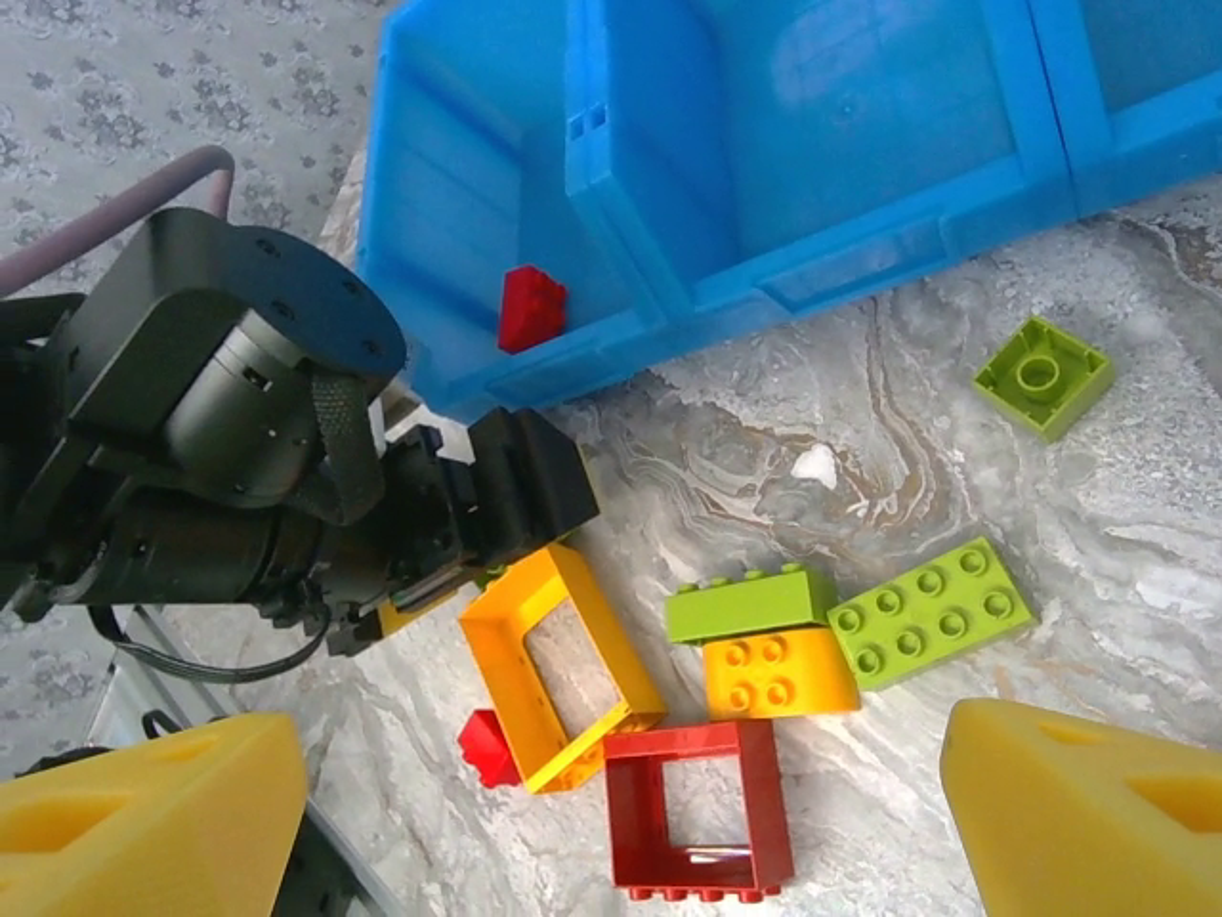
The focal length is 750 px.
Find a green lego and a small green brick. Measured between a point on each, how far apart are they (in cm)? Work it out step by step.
Green lego: pixel (1045, 377), depth: about 26.4 cm
Small green brick: pixel (795, 597), depth: about 28.0 cm
Offset in the image plane: about 11.8 cm
Depth offset = 28.0 - 26.4 = 1.6 cm
Total distance = sqrt(offset in the image plane^2 + depth offset^2) = sqrt(11.8^2 + 1.6^2) = 11.9 cm
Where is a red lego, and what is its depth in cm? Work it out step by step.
Location: (646, 868)
Edge pixels: (609, 822), (784, 808)
Size in the image = sqrt((784 - 609)^2 + (822 - 808)^2) = 176 px
Physical size: about 7.1 cm
Distance from the camera = focal length * physical size / size in the image = 750 * 7.1 / 176 = 30.3 cm
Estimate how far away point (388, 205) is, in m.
0.393
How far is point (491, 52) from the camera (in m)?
0.443
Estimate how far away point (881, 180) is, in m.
0.336
